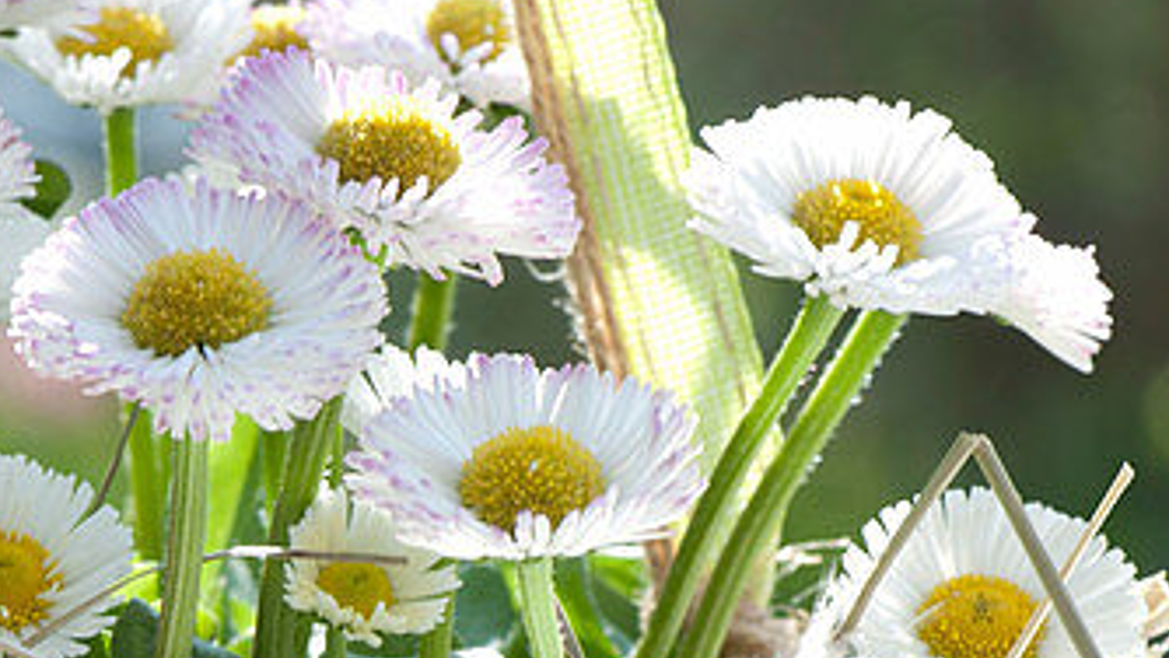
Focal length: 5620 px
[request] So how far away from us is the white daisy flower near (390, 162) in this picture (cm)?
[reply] Around 58.1 cm.
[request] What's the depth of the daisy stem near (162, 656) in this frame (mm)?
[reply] Around 582 mm.
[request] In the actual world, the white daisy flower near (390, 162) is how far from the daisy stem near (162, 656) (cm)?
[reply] Around 5.6 cm.
